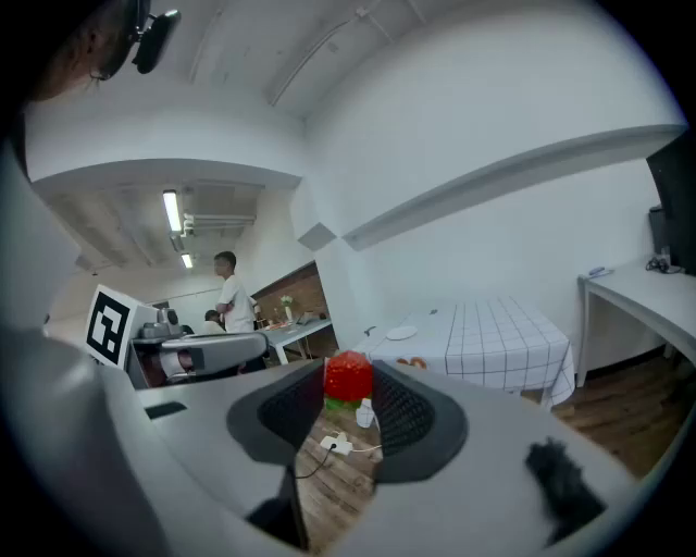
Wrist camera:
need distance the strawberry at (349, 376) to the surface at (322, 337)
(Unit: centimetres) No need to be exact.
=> 212
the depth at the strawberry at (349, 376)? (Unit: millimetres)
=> 98
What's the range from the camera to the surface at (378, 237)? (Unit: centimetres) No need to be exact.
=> 131
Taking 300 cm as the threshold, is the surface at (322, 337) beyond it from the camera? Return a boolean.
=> False
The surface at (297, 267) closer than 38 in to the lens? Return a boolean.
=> False
